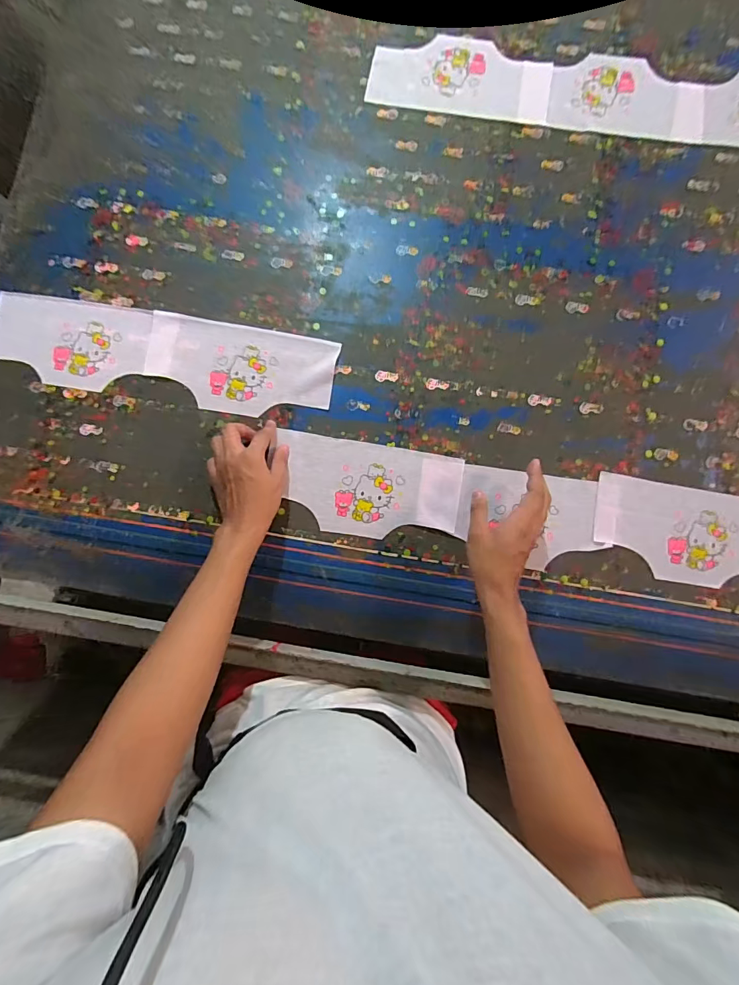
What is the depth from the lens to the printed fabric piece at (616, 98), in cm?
67.3
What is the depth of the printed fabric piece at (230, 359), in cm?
62.9
